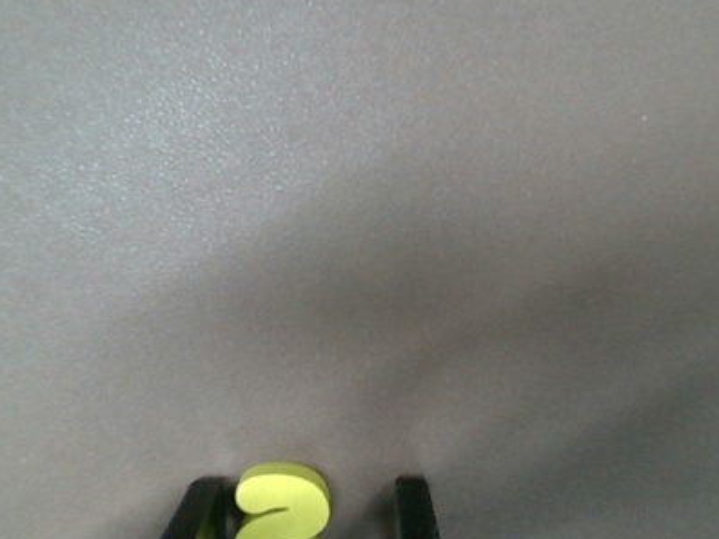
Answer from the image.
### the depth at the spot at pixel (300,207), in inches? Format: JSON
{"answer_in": 6}

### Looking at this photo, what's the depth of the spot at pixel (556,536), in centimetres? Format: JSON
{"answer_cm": 16}

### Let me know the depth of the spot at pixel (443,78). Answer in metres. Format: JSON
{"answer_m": 0.15}

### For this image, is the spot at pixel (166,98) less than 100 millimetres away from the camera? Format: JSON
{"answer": false}

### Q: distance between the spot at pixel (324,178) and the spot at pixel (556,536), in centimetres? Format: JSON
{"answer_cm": 9}

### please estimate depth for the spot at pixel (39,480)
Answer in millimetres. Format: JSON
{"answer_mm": 156}

